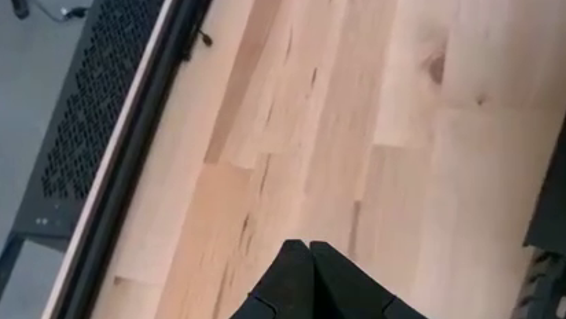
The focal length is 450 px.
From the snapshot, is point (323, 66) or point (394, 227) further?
point (323, 66)

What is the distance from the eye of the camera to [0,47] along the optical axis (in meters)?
1.795

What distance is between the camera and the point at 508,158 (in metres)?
0.311

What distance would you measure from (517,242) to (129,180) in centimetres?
29.1

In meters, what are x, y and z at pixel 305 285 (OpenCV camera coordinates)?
(0.004, 0.022, 0.078)

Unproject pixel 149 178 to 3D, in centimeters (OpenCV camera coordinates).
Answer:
(-11.2, 1.6, 37.0)

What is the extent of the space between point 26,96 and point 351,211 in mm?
1684

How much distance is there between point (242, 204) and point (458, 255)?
0.517 ft

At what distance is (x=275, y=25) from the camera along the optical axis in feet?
1.339

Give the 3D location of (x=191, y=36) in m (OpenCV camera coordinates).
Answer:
(-0.085, -0.114, 0.419)

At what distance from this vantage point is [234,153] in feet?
1.186

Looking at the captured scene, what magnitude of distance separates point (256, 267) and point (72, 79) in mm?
657

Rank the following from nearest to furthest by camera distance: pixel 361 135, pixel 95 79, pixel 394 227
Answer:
pixel 394 227, pixel 361 135, pixel 95 79

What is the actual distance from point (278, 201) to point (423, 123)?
0.406ft

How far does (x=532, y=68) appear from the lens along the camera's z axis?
33.6 cm

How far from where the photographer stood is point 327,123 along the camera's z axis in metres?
0.354

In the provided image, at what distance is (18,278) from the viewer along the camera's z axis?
133.2 cm

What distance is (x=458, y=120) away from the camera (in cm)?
33.1

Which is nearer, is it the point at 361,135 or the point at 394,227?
the point at 394,227

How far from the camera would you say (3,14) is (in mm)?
1875

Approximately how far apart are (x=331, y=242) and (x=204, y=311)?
0.104 meters

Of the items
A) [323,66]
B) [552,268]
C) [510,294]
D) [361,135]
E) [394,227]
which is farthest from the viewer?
[323,66]

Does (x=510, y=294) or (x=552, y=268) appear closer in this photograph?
(x=552, y=268)
